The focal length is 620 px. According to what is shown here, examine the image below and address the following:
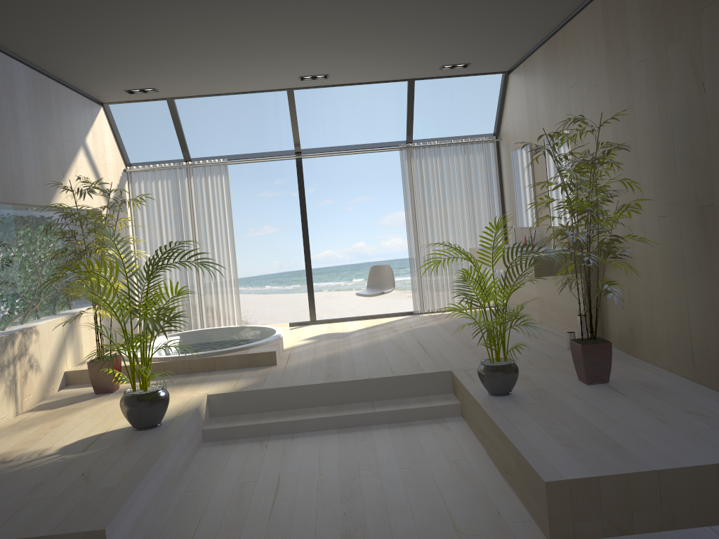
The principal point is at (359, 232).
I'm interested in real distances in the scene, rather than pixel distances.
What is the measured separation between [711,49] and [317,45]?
10.2 ft

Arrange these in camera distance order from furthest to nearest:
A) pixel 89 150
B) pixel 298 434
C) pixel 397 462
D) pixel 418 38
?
1. pixel 89 150
2. pixel 418 38
3. pixel 298 434
4. pixel 397 462

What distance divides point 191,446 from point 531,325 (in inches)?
90.7

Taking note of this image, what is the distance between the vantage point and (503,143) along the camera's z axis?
7515 millimetres

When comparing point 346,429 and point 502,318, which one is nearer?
point 502,318

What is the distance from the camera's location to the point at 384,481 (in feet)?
11.2

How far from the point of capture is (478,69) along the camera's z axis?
682 centimetres

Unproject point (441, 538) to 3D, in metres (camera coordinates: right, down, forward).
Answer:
(0.36, 1.36, 2.75)

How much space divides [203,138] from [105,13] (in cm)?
1320

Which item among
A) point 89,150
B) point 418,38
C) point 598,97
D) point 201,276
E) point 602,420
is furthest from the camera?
point 201,276

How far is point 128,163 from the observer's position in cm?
747

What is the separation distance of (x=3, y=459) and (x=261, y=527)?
5.43 feet

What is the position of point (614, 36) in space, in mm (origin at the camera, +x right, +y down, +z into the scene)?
(1843, -1420, 4500)

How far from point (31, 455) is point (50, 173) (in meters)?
2.71

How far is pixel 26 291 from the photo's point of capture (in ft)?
16.1

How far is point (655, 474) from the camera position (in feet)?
8.67

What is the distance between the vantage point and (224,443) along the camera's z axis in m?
4.29

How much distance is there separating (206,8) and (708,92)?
127 inches

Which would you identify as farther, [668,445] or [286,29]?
[286,29]

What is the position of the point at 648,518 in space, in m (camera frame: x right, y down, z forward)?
(1.23, 1.22, 2.64)

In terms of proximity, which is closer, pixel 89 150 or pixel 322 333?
pixel 89 150

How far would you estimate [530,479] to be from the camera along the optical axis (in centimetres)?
284

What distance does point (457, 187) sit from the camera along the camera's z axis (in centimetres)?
764
